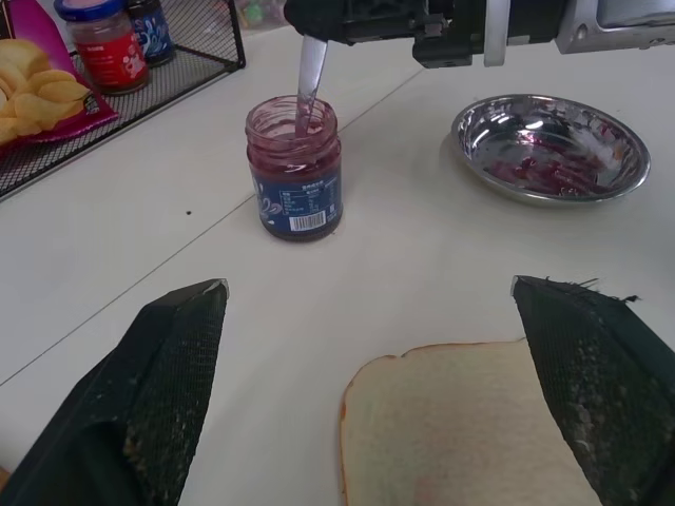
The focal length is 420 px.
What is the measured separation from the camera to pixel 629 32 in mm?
173

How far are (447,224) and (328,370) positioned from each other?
137mm

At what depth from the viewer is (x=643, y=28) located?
17.1cm

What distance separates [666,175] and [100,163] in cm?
45.8

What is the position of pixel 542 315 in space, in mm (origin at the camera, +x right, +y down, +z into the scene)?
(44, 13, 89)

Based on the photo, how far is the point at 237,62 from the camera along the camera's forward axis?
0.455m

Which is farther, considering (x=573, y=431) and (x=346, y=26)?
(x=346, y=26)

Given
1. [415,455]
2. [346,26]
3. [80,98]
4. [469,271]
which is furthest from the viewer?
[80,98]

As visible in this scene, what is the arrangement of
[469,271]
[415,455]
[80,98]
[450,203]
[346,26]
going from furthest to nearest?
[80,98] → [450,203] → [469,271] → [346,26] → [415,455]

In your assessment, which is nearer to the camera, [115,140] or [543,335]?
[543,335]

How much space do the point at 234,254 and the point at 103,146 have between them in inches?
7.52

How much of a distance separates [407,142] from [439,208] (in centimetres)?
8.6

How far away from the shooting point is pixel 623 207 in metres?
0.300

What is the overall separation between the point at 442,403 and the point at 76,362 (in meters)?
0.197

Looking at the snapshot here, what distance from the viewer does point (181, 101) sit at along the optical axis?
41.5cm

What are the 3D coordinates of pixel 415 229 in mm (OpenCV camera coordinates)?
(55, -19, 290)

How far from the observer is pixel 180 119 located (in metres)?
0.393

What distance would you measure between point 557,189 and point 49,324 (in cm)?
35.2

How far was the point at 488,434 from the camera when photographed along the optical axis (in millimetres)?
189

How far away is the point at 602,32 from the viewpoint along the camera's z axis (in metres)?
0.175

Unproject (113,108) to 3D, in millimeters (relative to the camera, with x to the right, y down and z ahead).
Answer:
(-218, -146, 405)

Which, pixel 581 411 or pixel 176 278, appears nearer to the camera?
pixel 581 411

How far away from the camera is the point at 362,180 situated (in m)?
0.326
